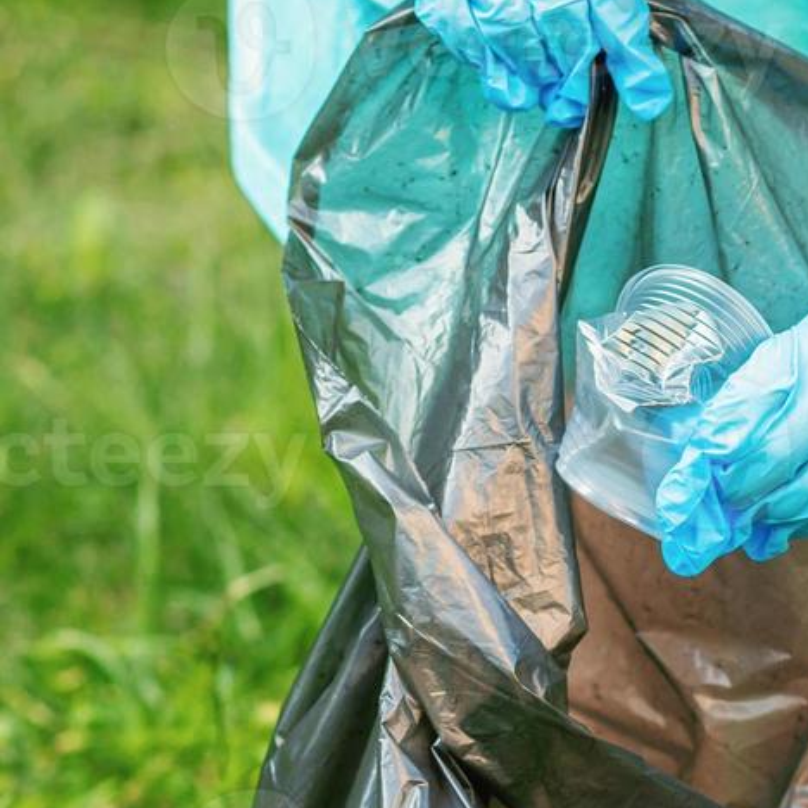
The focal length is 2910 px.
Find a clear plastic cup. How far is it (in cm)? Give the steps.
Position in the image: (651, 384)
Endpoints: (589, 501), (703, 273)
Apparent size = √((703 - 589)² + (501 - 273)²) = 255 px
Actual size ≈ 8.5 cm
Depth = focal length · actual size / apparent size = 2910 · 8.5 / 255 = 97.0 cm
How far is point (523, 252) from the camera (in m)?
0.983
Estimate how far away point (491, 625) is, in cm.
94.5
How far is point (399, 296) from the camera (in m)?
1.011
